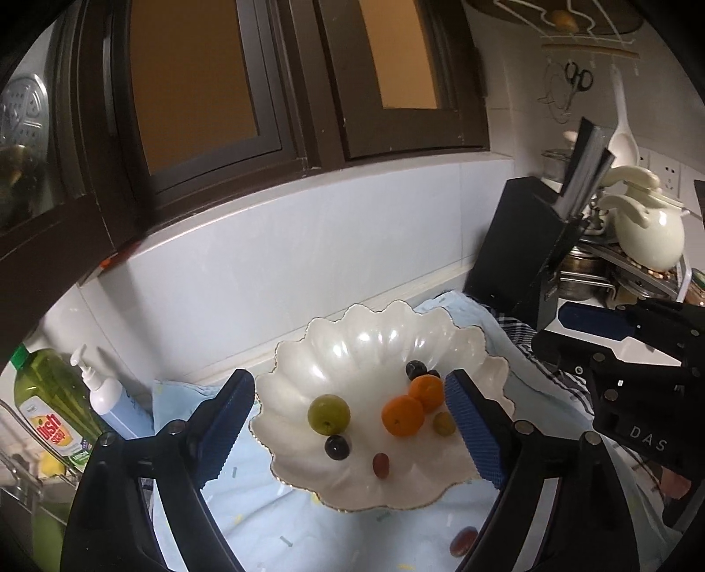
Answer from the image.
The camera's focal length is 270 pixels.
> What's the z-distance of the spot at column 561, row 336 from the camera?
Around 4.6 inches
> what's the real distance the spot at column 511, row 108 to the spot at column 562, row 292
Around 15.3 inches
> Give me the range from the camera to the spot at column 301, row 269.
Around 13.8 inches
> Compare the depth of the spot at column 562, row 292 and the spot at column 203, row 262; which is closer to the camera?
The spot at column 203, row 262
> Farther one, the spot at column 221, row 214 or the spot at column 511, row 108?
The spot at column 511, row 108
> Estimate how far from the lens the spot at column 372, row 139 is.
Around 14.6 inches
